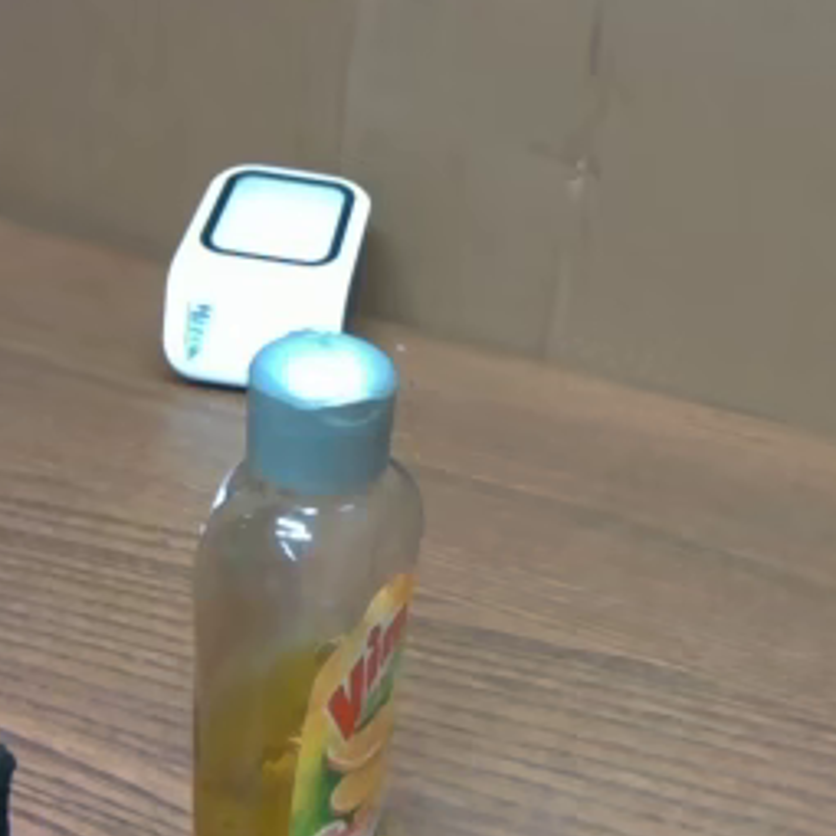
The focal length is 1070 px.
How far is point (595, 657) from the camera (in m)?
0.41
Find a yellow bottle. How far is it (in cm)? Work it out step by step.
Location: (319, 513)
Endpoints: (198, 645), (397, 667)
Size in pixels = √((397 - 198)² + (667 - 645)²) = 200 px
Actual size ≈ 4.4 cm
Depth = focal length × actual size / size in pixels = 1070 × 4.4 / 200 = 23.5 cm
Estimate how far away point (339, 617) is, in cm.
22.6
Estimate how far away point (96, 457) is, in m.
0.48
